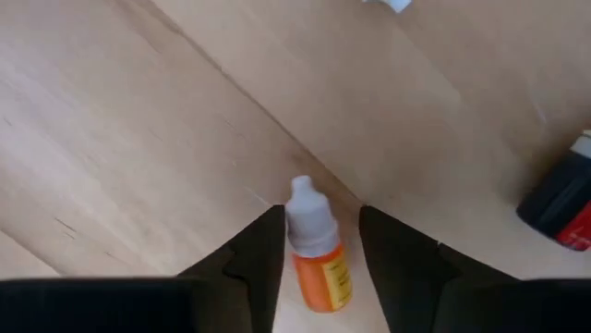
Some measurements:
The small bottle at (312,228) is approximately 1.5 cm in width.
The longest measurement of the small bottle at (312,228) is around 4.9 cm.
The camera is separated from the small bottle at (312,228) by 9.7 cm.
